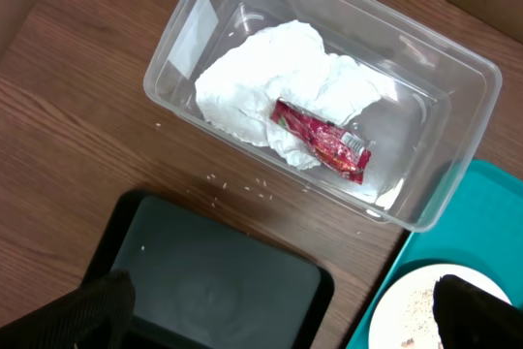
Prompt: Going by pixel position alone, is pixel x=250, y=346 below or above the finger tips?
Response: Below

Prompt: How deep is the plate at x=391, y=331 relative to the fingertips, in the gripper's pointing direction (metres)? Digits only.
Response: 0.196

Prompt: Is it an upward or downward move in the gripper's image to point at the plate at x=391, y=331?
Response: down

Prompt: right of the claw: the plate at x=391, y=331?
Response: Yes

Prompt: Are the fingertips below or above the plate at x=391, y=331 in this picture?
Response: Above

